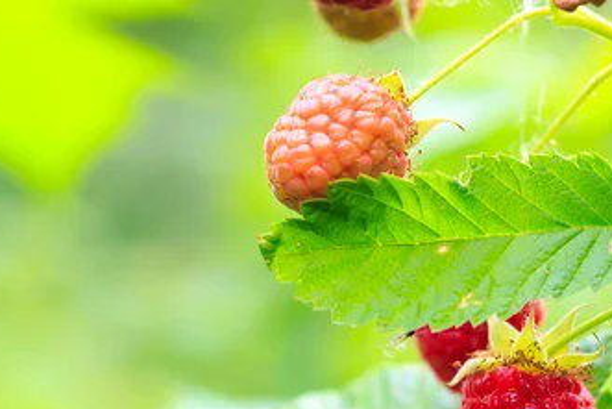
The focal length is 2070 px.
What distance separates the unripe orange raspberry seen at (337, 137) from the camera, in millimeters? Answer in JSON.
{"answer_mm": 269}
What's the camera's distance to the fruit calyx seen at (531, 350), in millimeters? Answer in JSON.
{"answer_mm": 284}
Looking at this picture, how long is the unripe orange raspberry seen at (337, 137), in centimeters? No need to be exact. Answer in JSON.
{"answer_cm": 2}
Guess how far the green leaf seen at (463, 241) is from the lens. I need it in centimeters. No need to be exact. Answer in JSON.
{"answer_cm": 26}
